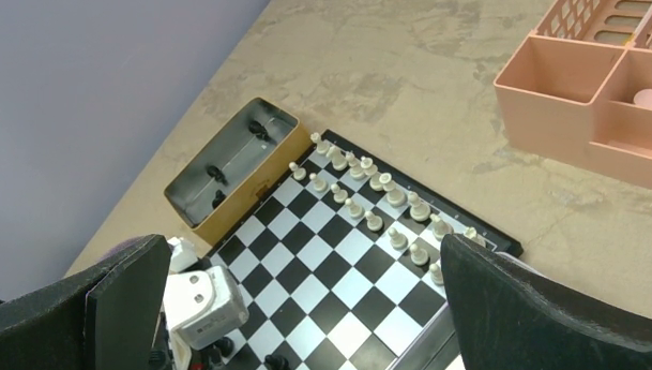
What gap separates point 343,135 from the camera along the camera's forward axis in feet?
1.96

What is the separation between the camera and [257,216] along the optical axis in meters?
0.56

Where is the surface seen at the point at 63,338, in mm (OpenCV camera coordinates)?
(-49, 29, 84)

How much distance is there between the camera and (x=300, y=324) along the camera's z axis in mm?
447

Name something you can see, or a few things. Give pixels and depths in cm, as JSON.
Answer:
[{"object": "board", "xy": [349, 275], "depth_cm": 45.5}]

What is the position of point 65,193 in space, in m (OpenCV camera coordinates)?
(-0.410, 0.014, 0.714)

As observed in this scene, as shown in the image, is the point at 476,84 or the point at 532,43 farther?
the point at 476,84

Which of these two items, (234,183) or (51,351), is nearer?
(51,351)

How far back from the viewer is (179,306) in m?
0.29

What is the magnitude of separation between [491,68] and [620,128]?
186 millimetres

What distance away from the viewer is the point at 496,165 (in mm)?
472

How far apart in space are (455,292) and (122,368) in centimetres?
9.2

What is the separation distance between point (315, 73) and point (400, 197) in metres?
0.30

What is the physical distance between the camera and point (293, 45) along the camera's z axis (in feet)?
2.53

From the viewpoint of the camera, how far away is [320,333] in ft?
1.42

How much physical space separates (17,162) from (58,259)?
0.550ft

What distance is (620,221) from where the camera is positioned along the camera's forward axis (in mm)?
389

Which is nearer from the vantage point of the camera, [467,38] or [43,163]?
[467,38]
